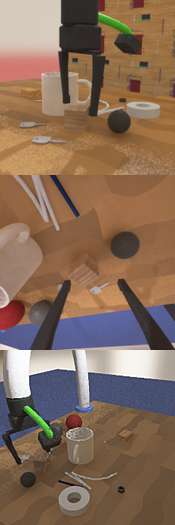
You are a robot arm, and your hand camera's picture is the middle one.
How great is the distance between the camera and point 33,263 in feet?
0.44

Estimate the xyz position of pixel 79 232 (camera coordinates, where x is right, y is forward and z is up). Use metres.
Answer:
(-0.012, 0.136, 0.047)

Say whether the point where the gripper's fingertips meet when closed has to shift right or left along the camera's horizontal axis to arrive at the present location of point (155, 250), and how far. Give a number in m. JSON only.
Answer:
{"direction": "right", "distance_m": 0.108}

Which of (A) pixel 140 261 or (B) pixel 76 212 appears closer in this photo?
(B) pixel 76 212

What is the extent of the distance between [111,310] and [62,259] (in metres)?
0.23

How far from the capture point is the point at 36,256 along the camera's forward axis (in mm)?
142

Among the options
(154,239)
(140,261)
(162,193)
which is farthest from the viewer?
(140,261)

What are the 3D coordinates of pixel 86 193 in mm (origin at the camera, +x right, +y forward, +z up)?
(-1, 108, 87)

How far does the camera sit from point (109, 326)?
7.045 feet

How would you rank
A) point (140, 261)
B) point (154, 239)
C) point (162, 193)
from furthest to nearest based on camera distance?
point (140, 261) > point (154, 239) > point (162, 193)

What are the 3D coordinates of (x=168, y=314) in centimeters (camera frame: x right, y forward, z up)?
(167.9, 176.5, -107.9)

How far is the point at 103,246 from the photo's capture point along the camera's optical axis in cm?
14.8

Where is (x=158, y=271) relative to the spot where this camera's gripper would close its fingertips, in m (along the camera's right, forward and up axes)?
(0.137, 0.037, 0.013)

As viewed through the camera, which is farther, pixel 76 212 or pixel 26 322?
pixel 26 322

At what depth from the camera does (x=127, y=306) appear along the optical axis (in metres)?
0.26

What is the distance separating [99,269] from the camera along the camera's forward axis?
0.18 metres

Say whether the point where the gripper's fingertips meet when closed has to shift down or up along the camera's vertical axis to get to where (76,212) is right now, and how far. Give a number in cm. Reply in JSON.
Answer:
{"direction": "up", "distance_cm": 9.9}

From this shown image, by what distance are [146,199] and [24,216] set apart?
0.556ft

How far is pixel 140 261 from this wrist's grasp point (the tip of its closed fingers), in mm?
101

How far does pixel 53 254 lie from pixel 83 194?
0.344 feet

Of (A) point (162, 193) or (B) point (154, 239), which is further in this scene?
(B) point (154, 239)

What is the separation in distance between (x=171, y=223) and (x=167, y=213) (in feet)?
0.06

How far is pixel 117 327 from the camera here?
2.21m

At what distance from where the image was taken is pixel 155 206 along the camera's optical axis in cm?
11.4

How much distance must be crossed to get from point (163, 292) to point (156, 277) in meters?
0.07

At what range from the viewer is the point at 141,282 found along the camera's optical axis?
19.6cm

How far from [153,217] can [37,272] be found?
22.8 cm
